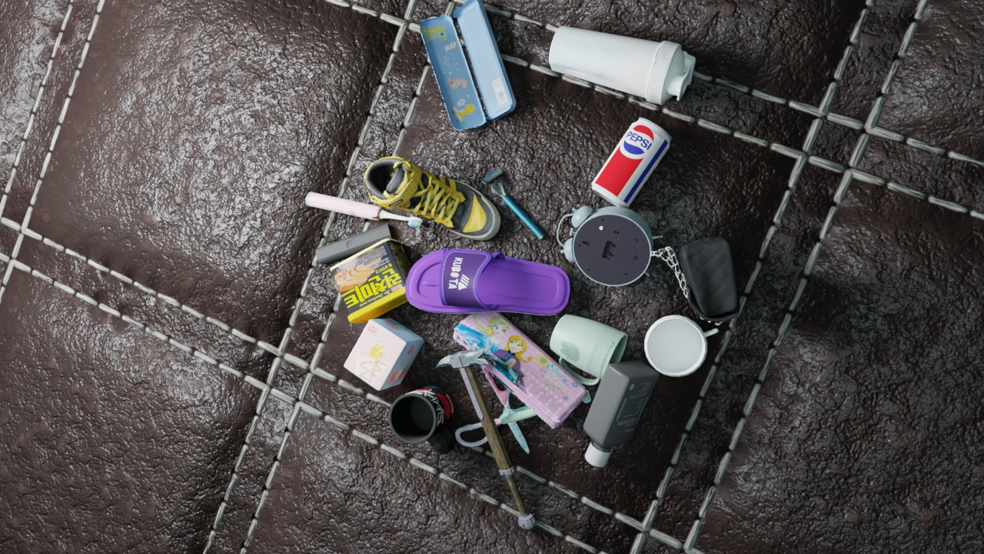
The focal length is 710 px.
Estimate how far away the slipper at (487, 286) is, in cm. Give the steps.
Edge pixels: (405, 281), (570, 284)
True span parallel to the image plane ≈ 26.3 cm
Apparent span = √((570 - 405)² + (284 - 281)²) = 165 px
Distance from the camera = focal length · true span / apparent span = 710 · 26.3 / 165 = 113.2 cm
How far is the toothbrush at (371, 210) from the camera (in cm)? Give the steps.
Edge pixels: (305, 198), (422, 222)
True span parallel to the image plane ≈ 21.3 cm
Apparent span = √((422 - 305)² + (222 - 198)²) = 119 px
Distance from the camera = focal length · true span / apparent span = 710 · 21.3 / 119 = 127.1 cm
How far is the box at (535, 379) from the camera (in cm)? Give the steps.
Edge pixels: (465, 317), (572, 411)
True span parallel to the image plane ≈ 23.5 cm
Apparent span = √((572 - 465)² + (411 - 317)²) = 142 px
Distance from the camera = focal length · true span / apparent span = 710 · 23.5 / 142 = 117.5 cm
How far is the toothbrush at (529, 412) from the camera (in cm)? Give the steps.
Edge pixels: (497, 418), (591, 400)
True span parallel to the image plane ≈ 15.8 cm
Apparent span = √((591 - 497)² + (418 - 400)²) = 96 px
Distance from the camera = focal length · true span / apparent span = 710 · 15.8 / 96 = 116.9 cm
